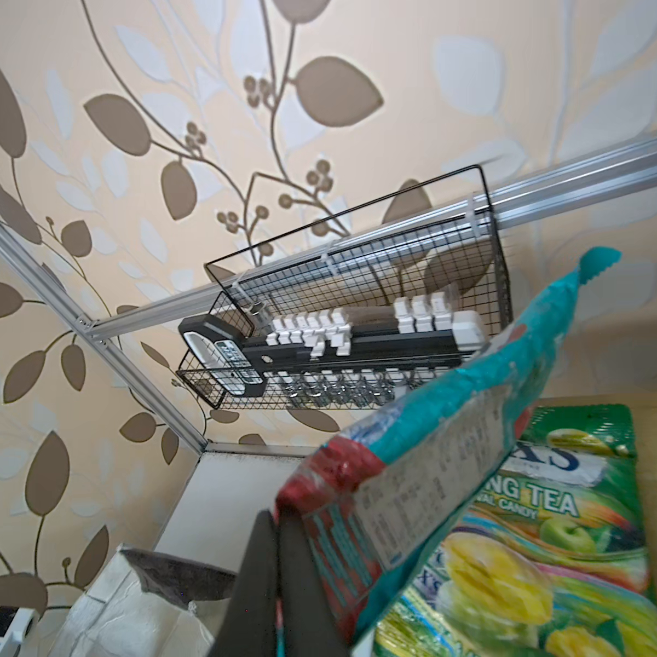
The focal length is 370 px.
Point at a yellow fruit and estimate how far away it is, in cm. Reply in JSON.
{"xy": [497, 578], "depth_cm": 19.3}
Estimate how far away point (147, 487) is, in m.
0.938
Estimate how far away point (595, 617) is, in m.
0.175
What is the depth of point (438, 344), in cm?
29.5
